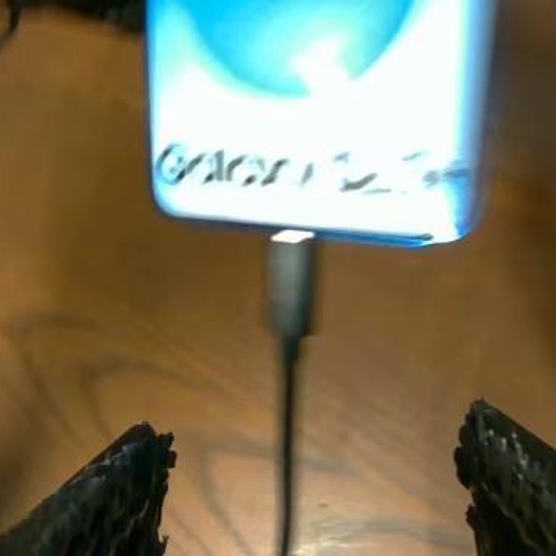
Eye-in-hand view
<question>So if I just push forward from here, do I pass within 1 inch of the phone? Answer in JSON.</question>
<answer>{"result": false}</answer>
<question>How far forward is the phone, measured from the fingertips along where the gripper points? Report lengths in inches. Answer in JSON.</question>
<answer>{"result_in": 1.4}</answer>
